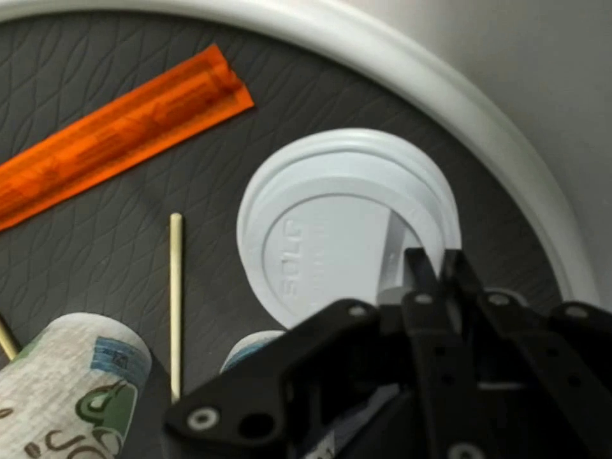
Operator: From this vantage point, how far off is the spot at pixel [163, 408] (cm)? No need to be exact. Digits only.
Robot: 30
Operator: Looking at this photo, is the spot at pixel [166, 245] farther from the camera than the spot at pixel [558, 58]? (Y/N)
Robot: Y
Operator: Checking: how far is the spot at pixel [192, 310] from my camera right now (cm)? No need to be exact. Digits only.
Robot: 26
Operator: Does the spot at pixel [352, 24] or the spot at pixel [129, 285] sit farther from the camera?
Robot: spot at pixel [129, 285]
